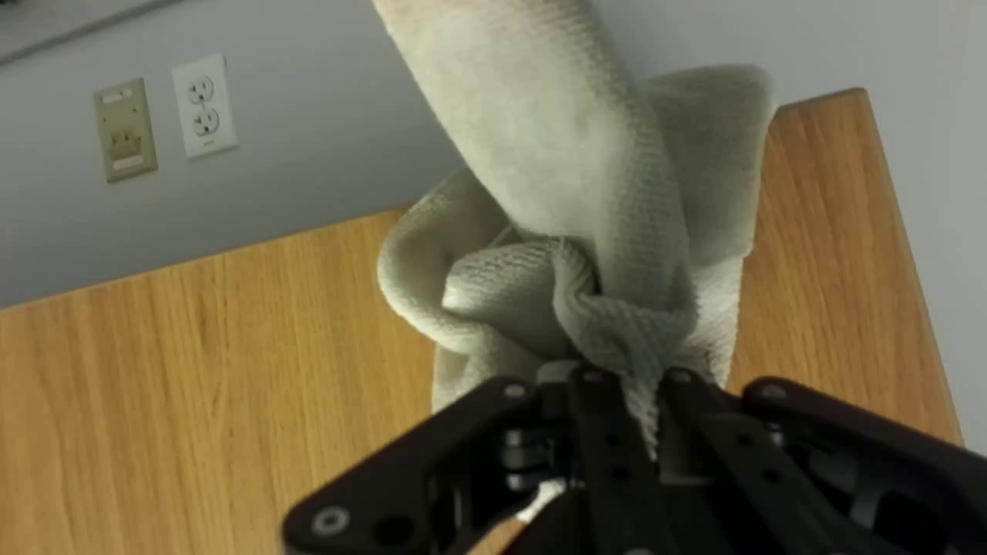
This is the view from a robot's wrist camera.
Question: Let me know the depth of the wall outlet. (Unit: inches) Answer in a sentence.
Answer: It's 27 inches away.

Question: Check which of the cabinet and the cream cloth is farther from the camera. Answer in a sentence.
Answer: It would be the cabinet.

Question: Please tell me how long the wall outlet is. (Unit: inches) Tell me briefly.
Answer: close to 5 inches

